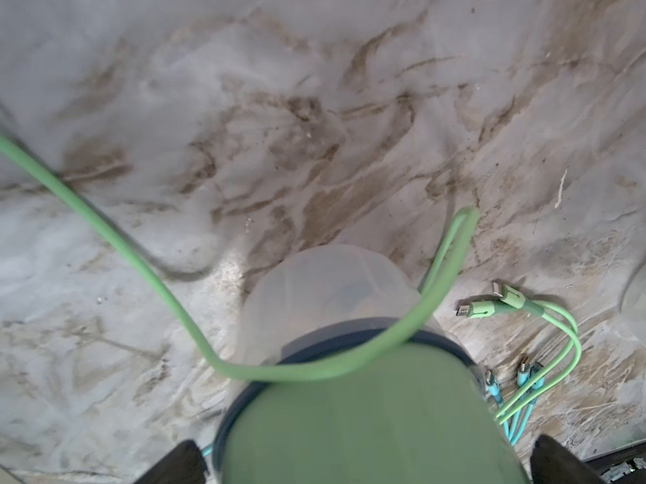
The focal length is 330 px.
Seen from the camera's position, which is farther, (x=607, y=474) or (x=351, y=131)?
(x=607, y=474)

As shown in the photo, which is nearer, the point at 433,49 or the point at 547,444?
the point at 547,444

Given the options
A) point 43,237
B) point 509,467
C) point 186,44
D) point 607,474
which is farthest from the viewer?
point 607,474

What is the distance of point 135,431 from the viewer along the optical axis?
179 millimetres

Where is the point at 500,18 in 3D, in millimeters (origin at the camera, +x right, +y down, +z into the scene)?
(61, -72, 111)

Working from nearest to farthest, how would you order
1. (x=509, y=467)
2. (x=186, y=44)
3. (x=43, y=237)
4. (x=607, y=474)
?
1. (x=509, y=467)
2. (x=186, y=44)
3. (x=43, y=237)
4. (x=607, y=474)

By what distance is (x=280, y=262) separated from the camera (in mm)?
143

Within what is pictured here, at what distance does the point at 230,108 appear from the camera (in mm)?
115

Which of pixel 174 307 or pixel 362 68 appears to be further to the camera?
pixel 174 307

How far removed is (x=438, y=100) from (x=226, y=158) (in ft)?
0.260

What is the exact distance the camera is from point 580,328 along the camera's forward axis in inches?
7.88

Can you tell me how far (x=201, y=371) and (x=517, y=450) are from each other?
293 mm

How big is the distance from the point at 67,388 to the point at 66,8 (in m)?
0.140

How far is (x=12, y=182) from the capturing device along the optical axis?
11.7 cm

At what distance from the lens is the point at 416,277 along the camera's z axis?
15.9cm

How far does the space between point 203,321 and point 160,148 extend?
0.071 m

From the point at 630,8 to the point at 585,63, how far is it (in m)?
0.021

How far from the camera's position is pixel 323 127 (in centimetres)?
12.1

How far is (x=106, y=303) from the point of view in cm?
14.2

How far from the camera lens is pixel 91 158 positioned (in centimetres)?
11.7

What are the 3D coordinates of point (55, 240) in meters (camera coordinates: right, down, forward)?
(-0.091, 0.000, 0.127)

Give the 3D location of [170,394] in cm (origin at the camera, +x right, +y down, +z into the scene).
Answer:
(-7.5, 7.2, 17.0)

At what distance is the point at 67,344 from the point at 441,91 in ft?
0.578
